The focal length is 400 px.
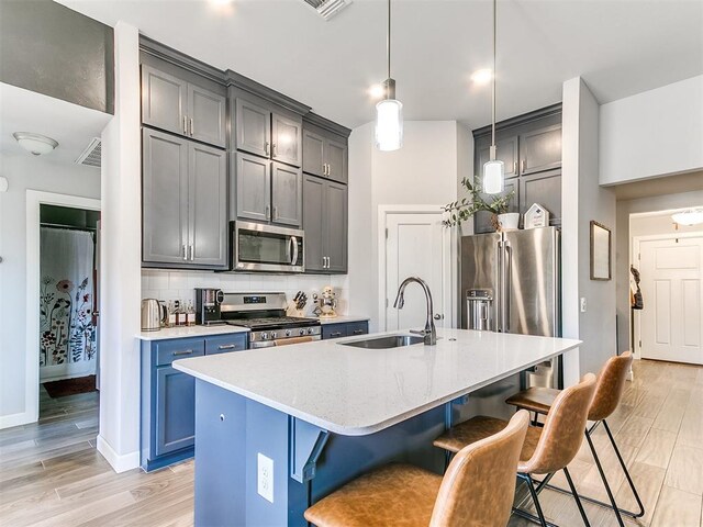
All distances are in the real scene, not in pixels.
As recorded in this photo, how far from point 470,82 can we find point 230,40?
1971mm

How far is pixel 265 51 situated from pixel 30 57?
1.43m

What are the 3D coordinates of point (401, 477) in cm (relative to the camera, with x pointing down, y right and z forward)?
(68, 16, 126)

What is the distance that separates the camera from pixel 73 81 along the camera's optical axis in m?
2.52

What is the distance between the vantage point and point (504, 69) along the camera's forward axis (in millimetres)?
3184

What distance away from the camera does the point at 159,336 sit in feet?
8.29

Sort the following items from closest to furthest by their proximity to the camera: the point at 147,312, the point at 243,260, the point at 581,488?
the point at 581,488
the point at 147,312
the point at 243,260

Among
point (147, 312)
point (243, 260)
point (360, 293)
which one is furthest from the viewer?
point (360, 293)

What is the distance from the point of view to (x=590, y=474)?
2453 mm

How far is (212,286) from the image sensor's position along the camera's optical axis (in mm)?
3504

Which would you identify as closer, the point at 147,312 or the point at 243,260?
the point at 147,312

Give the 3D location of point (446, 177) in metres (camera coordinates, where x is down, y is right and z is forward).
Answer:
(-0.91, 1.00, 4.18)

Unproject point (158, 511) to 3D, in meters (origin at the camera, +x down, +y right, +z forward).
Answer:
(1.31, -1.02, 2.09)

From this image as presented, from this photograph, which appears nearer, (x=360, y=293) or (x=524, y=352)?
(x=524, y=352)

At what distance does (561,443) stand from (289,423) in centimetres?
91

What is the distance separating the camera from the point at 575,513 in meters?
2.04

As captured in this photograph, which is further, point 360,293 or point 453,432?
point 360,293

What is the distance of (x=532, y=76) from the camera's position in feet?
10.8

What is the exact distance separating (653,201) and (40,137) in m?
6.42

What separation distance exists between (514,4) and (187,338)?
9.71 ft

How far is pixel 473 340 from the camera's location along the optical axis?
2.30m

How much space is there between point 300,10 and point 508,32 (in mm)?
1402

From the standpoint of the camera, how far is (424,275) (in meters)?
4.13
